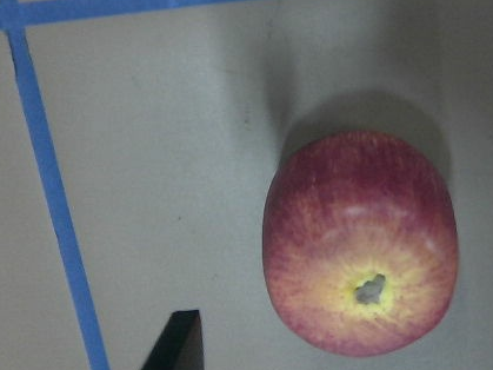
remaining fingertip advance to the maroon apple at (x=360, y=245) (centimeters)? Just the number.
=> 1.6
